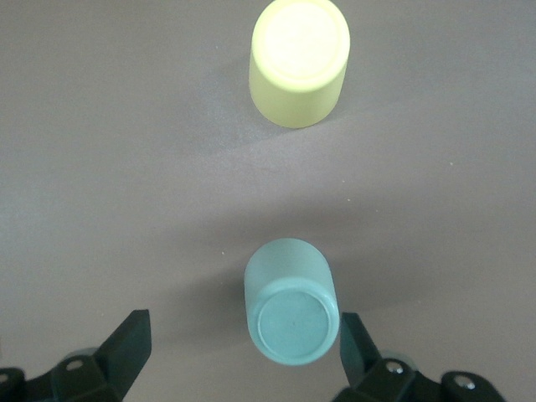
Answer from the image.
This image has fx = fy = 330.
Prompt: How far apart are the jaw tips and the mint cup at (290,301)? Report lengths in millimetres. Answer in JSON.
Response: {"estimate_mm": 36}

